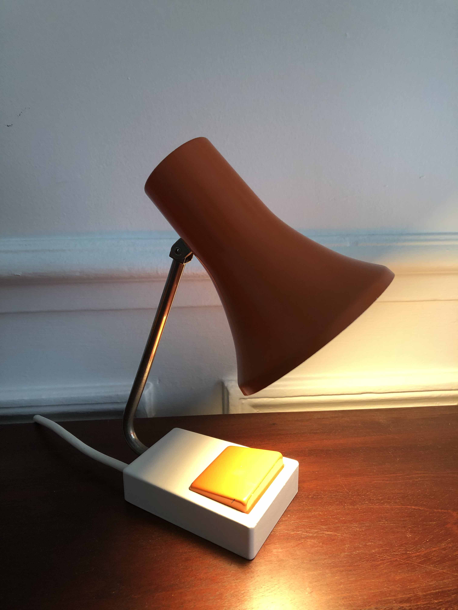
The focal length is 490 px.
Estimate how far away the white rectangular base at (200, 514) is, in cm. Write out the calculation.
Edge pixels: (143, 452), (280, 518)
Real size ≈ 12.3 cm
Apparent size = √((280 − 143)² + (518 − 452)²) = 152 px
Depth = focal length × real size ÷ apparent size = 490 × 12.3 ÷ 152 = 39.7 cm
